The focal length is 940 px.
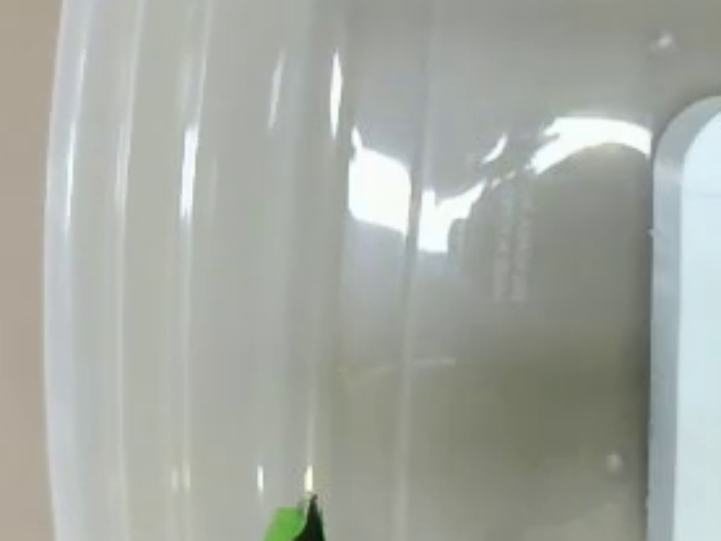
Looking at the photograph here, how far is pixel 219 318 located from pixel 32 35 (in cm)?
9.7

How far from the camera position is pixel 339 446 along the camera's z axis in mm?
257

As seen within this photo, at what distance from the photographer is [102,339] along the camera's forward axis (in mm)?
160

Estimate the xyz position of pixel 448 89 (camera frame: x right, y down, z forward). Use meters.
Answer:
(0.022, -0.046, 0.236)

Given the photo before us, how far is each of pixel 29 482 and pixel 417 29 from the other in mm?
178

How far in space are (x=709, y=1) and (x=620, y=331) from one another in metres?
0.088

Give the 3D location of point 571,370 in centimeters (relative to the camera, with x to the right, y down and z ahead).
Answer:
(5.4, 2.6, 24.1)

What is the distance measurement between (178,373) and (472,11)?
126 mm

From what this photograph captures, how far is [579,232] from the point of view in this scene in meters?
0.235

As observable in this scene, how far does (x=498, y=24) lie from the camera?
0.757 feet

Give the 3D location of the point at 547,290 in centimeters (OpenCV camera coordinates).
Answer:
(4.8, 0.5, 23.9)

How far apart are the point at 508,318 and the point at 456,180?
0.125 ft

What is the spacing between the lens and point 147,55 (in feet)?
0.820

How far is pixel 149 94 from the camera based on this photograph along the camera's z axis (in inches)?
9.89

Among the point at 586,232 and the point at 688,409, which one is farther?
the point at 586,232

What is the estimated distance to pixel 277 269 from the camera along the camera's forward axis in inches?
9.91

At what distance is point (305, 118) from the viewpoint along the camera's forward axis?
9.61 inches

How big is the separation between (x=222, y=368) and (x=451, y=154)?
3.38 inches

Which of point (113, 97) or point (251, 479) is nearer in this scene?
point (113, 97)

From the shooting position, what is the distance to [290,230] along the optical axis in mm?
249

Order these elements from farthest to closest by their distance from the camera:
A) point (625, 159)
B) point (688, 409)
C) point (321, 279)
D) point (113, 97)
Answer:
point (321, 279) → point (625, 159) → point (688, 409) → point (113, 97)

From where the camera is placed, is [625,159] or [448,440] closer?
[625,159]

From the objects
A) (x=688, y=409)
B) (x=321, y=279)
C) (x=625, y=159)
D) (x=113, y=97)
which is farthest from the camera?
(x=321, y=279)
